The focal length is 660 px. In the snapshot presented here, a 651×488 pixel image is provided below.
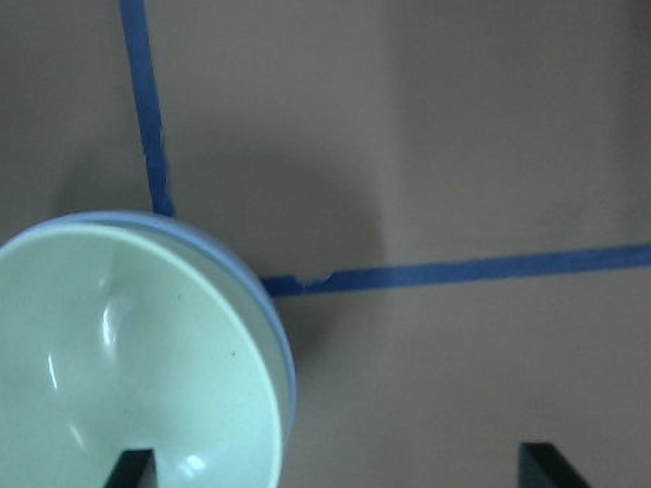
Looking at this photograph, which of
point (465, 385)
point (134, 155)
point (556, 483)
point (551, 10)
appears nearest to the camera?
point (556, 483)

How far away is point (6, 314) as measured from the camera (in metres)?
0.255

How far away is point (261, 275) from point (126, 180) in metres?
0.072

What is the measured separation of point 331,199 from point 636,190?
0.124 meters

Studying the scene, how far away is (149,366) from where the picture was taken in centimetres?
30.2

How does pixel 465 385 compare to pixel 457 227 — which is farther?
pixel 465 385

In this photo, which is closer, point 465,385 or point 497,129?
point 497,129

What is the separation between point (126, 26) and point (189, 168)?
63 mm

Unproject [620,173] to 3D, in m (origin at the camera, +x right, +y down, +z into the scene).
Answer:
(0.119, -0.029, 0.275)

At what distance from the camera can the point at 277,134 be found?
27.4 centimetres

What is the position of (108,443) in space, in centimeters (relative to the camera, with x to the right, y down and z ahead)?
(-9.7, 9.0, 29.3)

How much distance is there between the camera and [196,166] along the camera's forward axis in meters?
0.280

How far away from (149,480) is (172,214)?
0.533 feet

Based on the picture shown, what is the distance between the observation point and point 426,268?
0.949 feet

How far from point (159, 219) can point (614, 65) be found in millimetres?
191

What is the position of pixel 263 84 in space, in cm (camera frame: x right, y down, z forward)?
(-2.6, -6.6, 26.9)

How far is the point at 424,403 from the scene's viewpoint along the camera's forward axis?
0.308 meters

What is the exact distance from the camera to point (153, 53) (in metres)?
0.266

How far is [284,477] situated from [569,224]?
17.7cm

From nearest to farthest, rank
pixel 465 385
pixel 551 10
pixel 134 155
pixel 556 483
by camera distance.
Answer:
1. pixel 556 483
2. pixel 551 10
3. pixel 134 155
4. pixel 465 385

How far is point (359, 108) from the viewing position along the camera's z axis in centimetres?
27.0

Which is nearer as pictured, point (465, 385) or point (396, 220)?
point (396, 220)

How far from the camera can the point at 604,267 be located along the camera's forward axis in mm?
286
